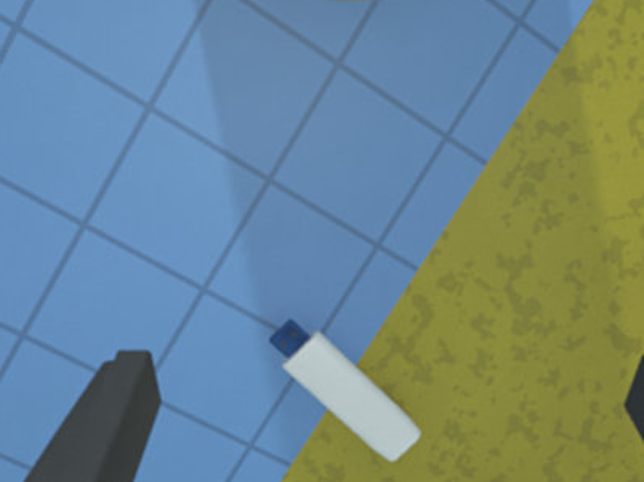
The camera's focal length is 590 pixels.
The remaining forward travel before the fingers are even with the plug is 3 cm.
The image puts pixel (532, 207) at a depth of 16 cm.
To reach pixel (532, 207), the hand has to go right.
